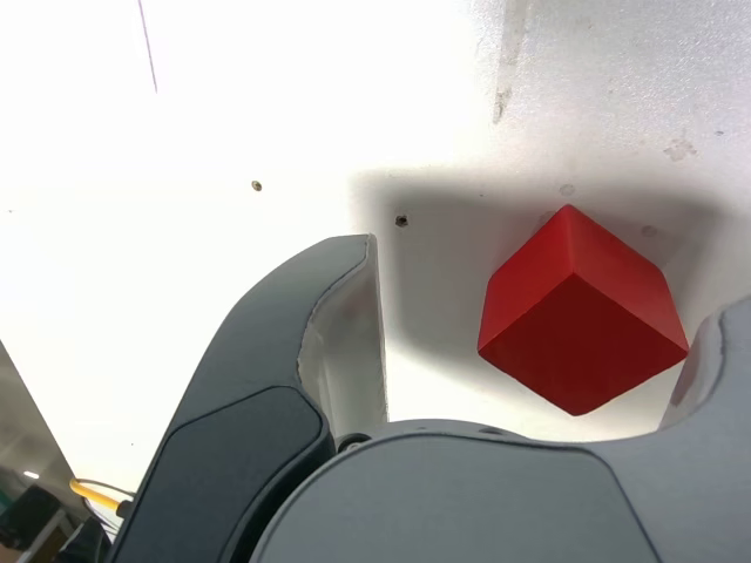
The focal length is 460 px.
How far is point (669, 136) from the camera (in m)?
0.126
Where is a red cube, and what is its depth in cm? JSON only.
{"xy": [581, 310], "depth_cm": 11.8}
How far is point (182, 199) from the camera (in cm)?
19.2
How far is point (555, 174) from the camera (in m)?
0.141
